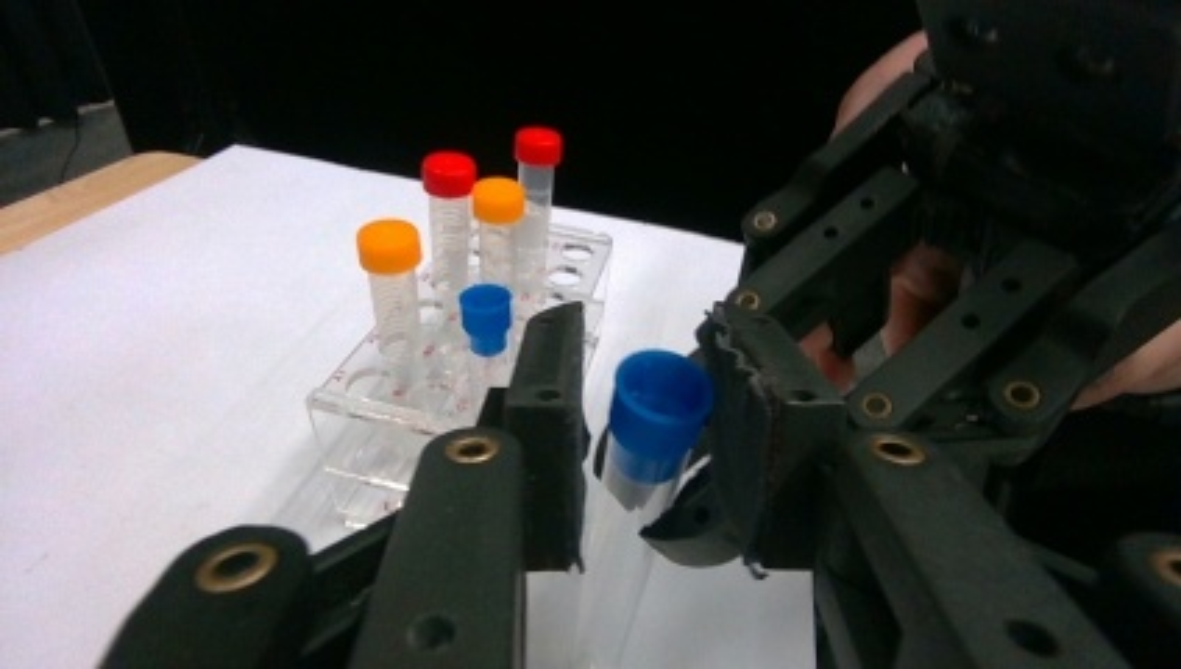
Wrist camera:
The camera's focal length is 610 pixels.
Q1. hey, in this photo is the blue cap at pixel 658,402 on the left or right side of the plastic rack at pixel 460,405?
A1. right

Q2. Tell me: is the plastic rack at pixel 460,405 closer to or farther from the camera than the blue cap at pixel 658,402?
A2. farther

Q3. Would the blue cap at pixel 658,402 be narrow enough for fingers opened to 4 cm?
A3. yep

